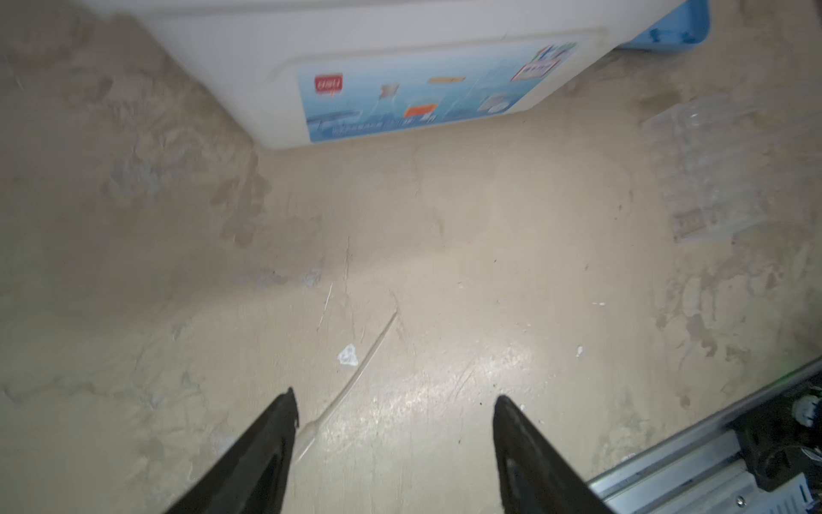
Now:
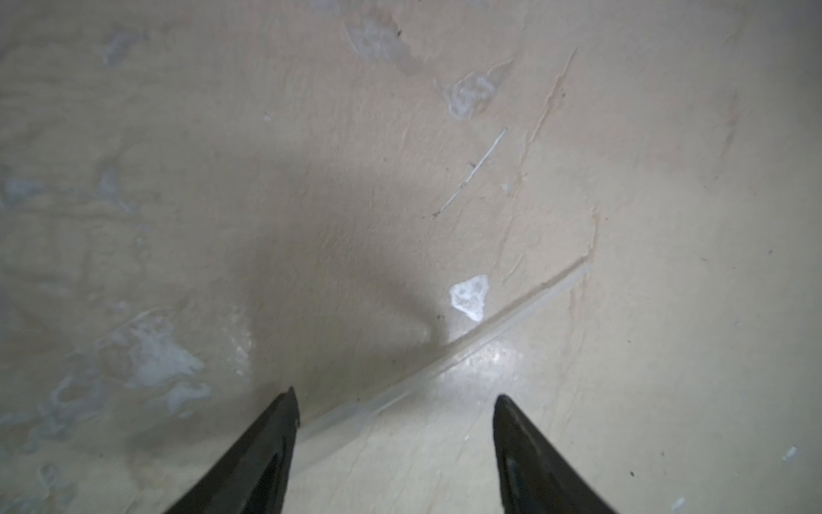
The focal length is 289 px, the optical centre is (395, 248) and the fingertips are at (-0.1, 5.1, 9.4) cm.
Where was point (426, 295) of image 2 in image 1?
[327, 365]
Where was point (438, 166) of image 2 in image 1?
[310, 310]
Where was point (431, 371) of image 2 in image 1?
[344, 396]
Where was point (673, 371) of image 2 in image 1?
[474, 340]
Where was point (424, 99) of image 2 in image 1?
[293, 289]
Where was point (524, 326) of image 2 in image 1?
[381, 356]
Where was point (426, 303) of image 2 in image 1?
[328, 368]
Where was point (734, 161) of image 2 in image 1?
[450, 235]
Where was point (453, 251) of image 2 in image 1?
[331, 340]
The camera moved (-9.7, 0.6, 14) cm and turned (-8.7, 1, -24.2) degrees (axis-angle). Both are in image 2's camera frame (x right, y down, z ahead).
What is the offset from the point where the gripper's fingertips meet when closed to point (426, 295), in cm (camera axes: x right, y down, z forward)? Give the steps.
Same point in image 1: (327, 365)
Lens distortion: small
Corrected for the turn = (327, 365) rotated by (8.7, -1, 24.2) degrees = (293, 281)
Parallax in x = 293 − 426 = -133 px
Pixels from centre = 293 − 395 = -102 px
Depth = (focal length × move right − pixels from centre × move ahead) / parallax = (289 × (-9.7) − (-102) × 14) / (-133) = (-2803.3 − (-1428)) / (-133) = -1375.3 / (-133) = 10.3 cm
Right of the camera = (x − centre x) × depth / focal length = (426 − 395) × 10.3 / 289 = 1.1 cm
Down from the camera = (y − centre y) × depth / focal length = (295 − 248) × 10.3 / 289 = 1.7 cm
Offset = (right, down, depth) − fingertips = (1.1, 1.7, 10.3) − (-0.1, 5.1, 9.4) = (1.2, -3.4, 0.9) cm
If I closed now, would that point be between the fingertips? no
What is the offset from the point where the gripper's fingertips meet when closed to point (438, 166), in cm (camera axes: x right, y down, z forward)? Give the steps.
Same point in image 1: (310, 310)
Lens distortion: small
Corrected for the turn = (310, 310) rotated by (8.7, -1, 24.2) degrees = (297, 226)
Parallax in x = 297 − 438 = -141 px
Pixels from centre = 297 − 395 = -98 px
Depth = (focal length × move right − pixels from centre × move ahead) / parallax = (289 × (-9.7) − (-98) × 14) / (-141) = (-2803.3 − (-1372)) / (-141) = -1431.3 / (-141) = 10.2 cm
Right of the camera ≈ 1.5 cm
Down from the camera ≈ -2.7 cm
Offset = (right, down, depth) − fingertips = (1.5, -2.7, 10.2) − (-0.1, 5.1, 9.4) = (1.6, -7.8, 0.8) cm
If I closed now, would that point be between the fingertips? no
